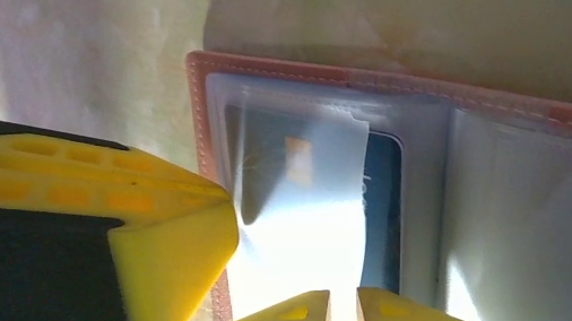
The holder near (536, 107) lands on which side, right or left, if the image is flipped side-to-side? Left.
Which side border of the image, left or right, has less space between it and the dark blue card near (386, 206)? Right.
